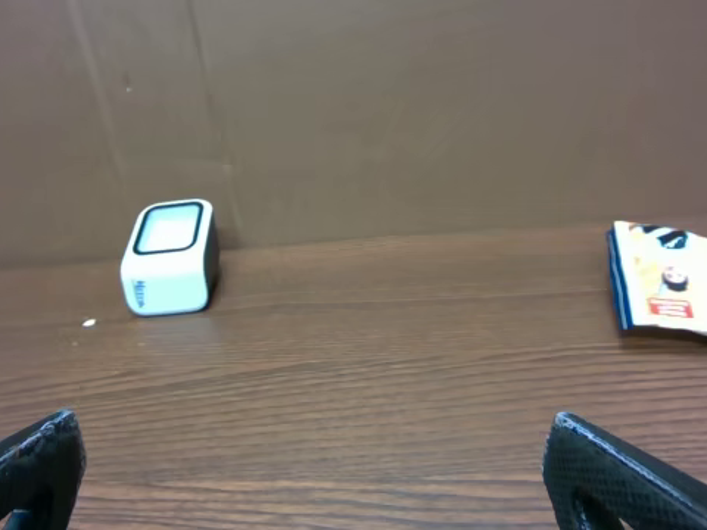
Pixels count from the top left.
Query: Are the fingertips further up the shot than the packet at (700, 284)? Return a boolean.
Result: False
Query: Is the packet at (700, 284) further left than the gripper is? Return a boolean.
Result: False
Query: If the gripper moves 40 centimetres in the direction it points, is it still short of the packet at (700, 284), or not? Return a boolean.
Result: False
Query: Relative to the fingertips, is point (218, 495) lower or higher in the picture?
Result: Lower
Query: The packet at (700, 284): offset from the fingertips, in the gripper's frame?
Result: Right by 30.4 centimetres, then down by 9.9 centimetres, then forward by 26.1 centimetres
